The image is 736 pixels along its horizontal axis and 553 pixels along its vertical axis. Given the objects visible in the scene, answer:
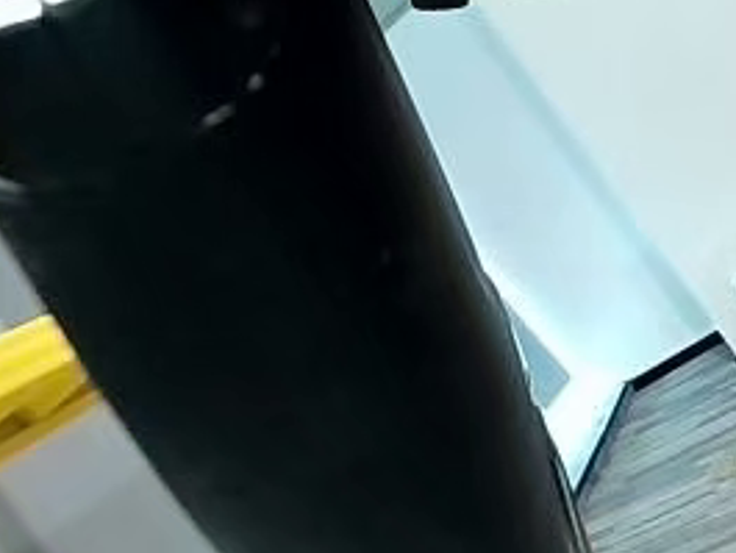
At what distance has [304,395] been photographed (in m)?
0.07

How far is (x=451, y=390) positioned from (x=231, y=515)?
0.02 meters

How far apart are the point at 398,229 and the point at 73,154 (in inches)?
0.93

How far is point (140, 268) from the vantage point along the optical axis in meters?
0.06

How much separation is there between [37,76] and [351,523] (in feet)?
0.15

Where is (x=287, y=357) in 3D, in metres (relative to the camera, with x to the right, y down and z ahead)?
(-0.006, 0.006, 0.065)

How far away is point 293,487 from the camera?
0.07 meters

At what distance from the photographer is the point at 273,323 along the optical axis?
63 millimetres

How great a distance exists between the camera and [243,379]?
0.07m

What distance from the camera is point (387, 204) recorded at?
0.06 meters

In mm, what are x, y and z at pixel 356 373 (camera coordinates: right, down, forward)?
(-1, 7, 67)

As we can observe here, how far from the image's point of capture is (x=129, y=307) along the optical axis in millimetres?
63

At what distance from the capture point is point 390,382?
69 millimetres

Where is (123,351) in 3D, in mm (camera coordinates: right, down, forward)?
(-18, 5, 66)

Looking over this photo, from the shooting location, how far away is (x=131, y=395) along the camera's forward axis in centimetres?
6.9

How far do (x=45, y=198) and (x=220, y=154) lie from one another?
0.042ft
